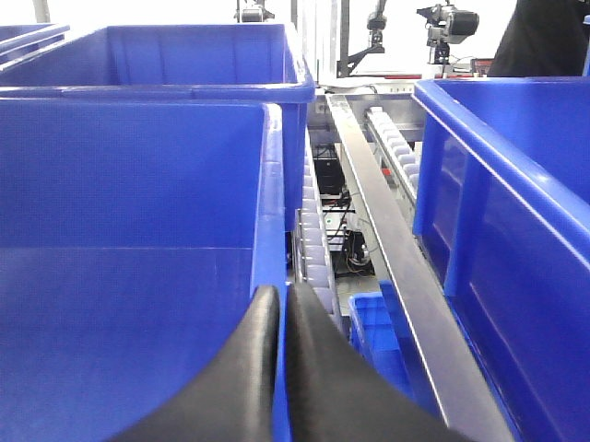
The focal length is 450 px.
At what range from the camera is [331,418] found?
62 mm

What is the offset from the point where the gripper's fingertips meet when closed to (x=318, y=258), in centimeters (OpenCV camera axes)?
(3.6, 3.2, 36.4)

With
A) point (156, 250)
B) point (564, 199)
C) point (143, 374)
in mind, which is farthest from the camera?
point (156, 250)

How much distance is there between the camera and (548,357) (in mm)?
273

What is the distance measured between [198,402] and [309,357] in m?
0.022

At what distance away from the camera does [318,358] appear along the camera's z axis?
80mm

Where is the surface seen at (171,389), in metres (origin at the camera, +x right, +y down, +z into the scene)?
(-0.080, 0.135, 0.325)

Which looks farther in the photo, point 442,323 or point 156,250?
point 156,250

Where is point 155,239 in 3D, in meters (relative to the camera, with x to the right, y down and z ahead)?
(-0.134, 0.041, 0.470)

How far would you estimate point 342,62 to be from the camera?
2247mm

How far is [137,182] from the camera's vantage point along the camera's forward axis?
0.441 metres

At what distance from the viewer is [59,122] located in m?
0.413

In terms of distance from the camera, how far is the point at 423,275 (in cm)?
40.1

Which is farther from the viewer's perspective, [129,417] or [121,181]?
[121,181]

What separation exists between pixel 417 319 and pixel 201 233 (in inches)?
8.98

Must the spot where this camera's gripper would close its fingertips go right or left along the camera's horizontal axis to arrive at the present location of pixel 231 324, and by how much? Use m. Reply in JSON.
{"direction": "left", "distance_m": 0.044}

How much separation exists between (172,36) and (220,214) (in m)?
0.513

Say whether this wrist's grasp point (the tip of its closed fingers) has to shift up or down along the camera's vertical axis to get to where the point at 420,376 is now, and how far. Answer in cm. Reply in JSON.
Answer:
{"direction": "down", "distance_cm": 8.9}

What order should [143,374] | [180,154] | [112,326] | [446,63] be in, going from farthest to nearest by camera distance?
[446,63] → [180,154] → [112,326] → [143,374]

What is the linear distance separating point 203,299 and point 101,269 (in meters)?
0.115

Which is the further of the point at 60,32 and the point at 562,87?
the point at 60,32

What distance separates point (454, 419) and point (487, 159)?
162 mm

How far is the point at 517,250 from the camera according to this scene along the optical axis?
11.98 inches

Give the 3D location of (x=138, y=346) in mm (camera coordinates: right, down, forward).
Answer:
(-115, 116, 361)

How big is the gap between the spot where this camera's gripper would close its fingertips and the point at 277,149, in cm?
20.9

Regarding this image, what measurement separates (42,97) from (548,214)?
0.415 meters

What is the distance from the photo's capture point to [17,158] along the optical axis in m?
0.428
